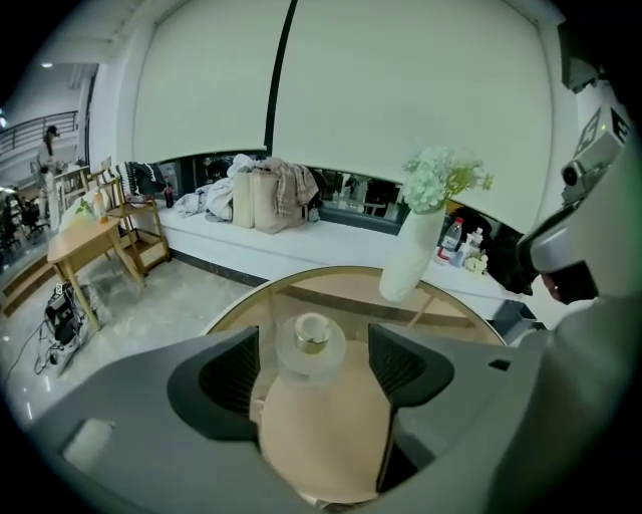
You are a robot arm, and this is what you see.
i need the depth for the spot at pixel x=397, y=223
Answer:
35.4 in
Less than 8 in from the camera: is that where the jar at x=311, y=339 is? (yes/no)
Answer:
yes
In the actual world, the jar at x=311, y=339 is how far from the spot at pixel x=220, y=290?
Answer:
36.7 in
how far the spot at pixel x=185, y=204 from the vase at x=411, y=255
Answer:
45.7 in
